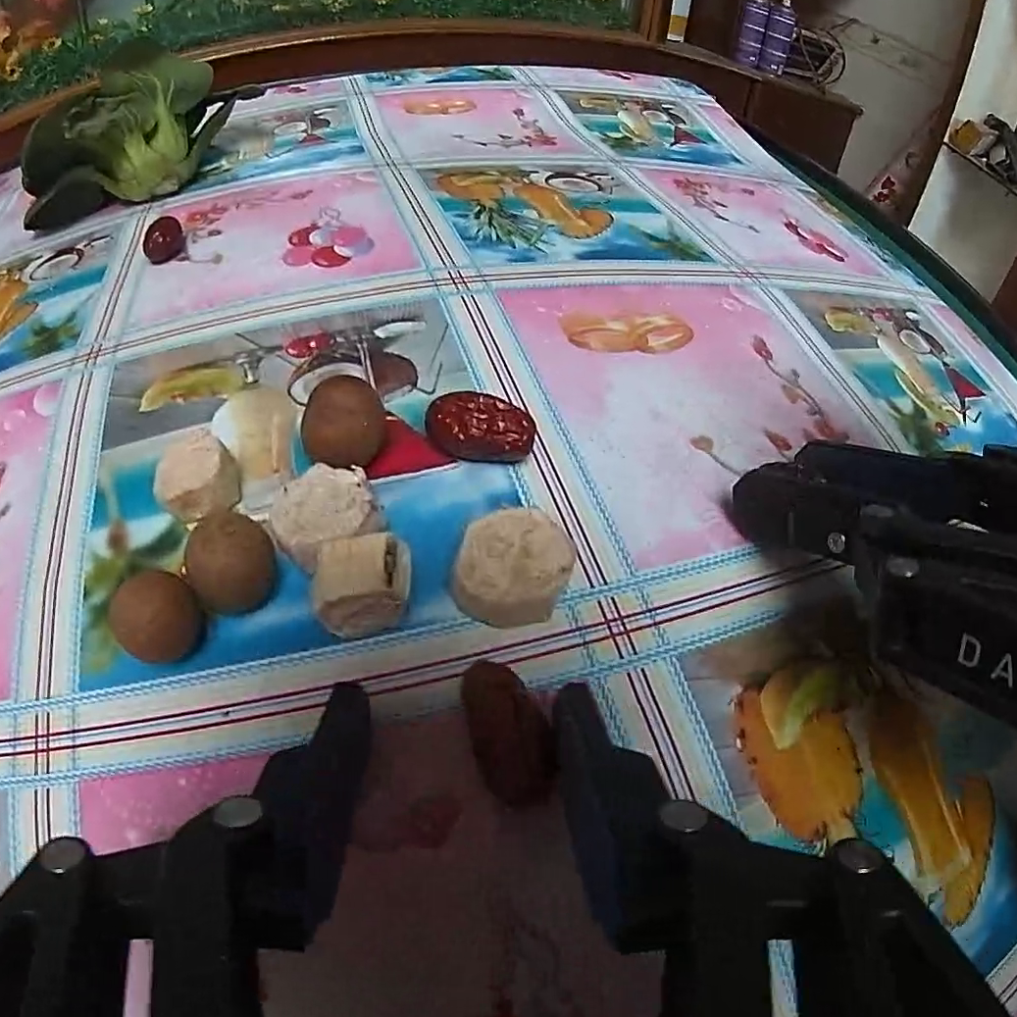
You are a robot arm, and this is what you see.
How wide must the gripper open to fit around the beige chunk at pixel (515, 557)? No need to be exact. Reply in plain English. I'd estimate 25 mm.
